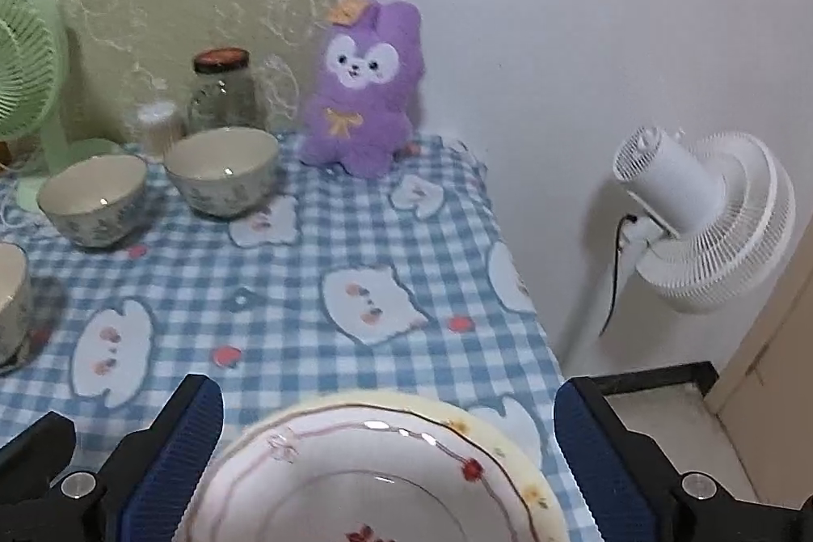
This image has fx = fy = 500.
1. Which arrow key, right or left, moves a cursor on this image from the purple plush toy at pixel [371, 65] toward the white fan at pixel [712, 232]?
right
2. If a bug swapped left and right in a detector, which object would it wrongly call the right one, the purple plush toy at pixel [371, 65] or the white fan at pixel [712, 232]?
the purple plush toy
